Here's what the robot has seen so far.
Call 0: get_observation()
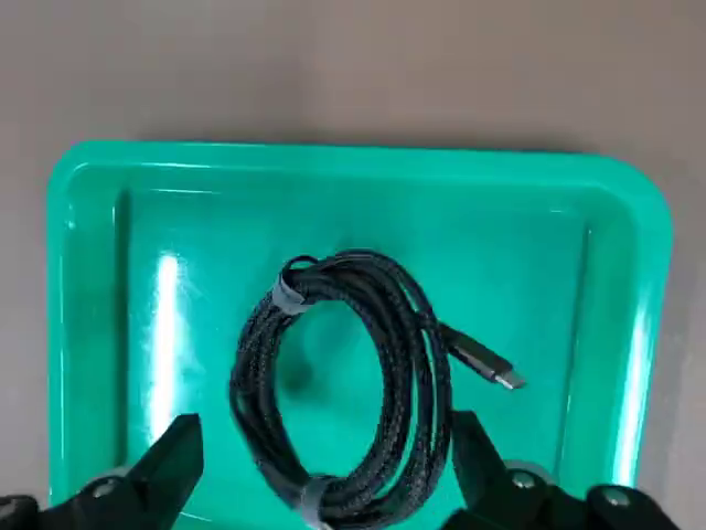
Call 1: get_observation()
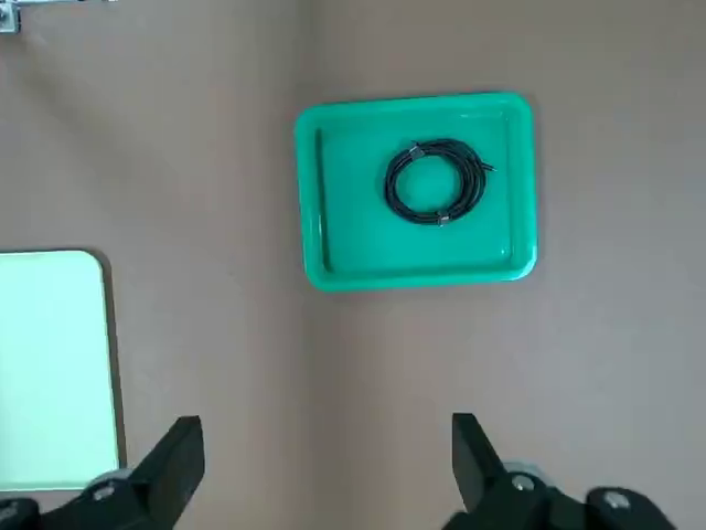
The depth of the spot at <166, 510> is 11 cm.
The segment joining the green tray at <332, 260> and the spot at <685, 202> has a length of 52 cm.
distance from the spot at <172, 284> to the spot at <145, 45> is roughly 36 cm
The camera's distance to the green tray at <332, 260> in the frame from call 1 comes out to 64 cm.
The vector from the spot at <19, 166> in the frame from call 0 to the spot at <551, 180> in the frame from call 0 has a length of 34 cm.
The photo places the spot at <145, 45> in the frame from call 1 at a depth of 63 cm.
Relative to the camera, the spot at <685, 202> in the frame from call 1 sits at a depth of 62 cm.
